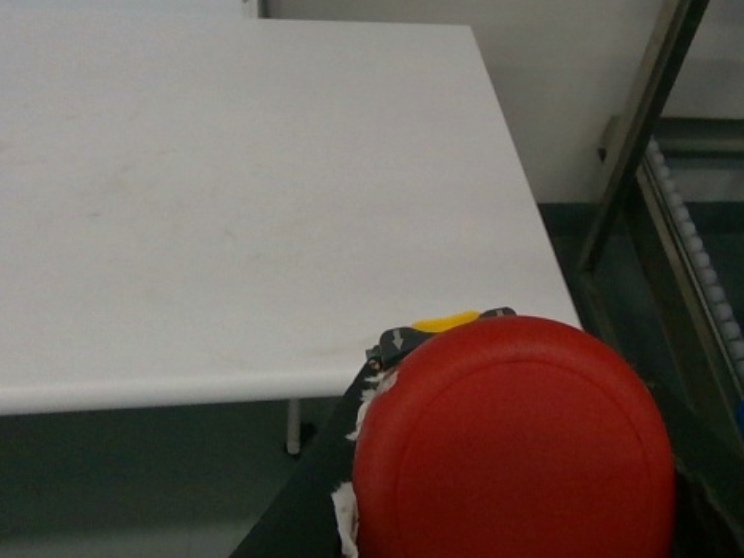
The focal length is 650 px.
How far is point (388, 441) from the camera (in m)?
0.067
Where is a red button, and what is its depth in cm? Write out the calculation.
Position in the image: (511, 461)
Edges: (355, 455), (671, 455)
Span in pixels = 671 − 355 = 316 px
Actual span ≈ 3.5 cm
Depth = focal length × actual span ÷ span in pixels = 650 × 3.5 ÷ 316 = 7.2 cm
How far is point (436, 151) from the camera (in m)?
0.604
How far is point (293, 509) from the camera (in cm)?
6.5
